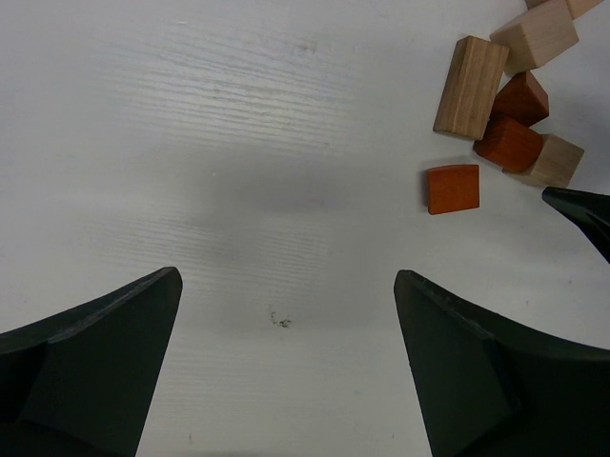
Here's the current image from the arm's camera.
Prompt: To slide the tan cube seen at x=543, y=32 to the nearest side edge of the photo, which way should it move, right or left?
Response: right

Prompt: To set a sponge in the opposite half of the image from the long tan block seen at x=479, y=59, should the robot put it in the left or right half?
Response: left

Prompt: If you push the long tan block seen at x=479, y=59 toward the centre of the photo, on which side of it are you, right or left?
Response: right

